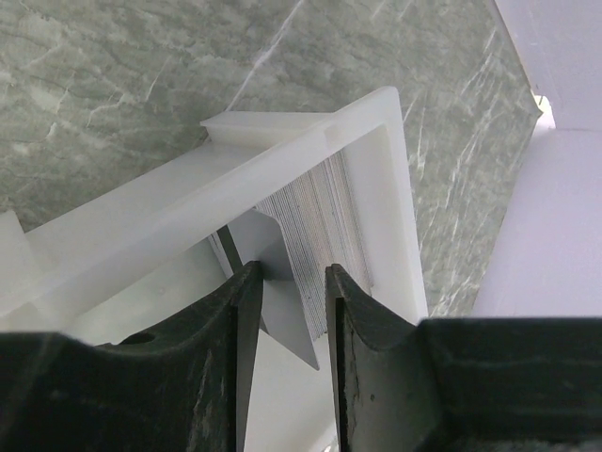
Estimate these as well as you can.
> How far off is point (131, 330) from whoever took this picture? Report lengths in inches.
About 6 in from the camera.
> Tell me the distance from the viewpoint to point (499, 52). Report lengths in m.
Depth: 0.34 m.
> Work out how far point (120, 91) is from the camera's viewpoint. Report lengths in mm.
Roughly 142 mm.
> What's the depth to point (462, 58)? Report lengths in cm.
Approximately 30 cm.
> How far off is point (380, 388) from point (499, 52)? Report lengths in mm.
Straight line: 374 mm.
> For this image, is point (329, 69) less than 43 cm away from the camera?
Yes.
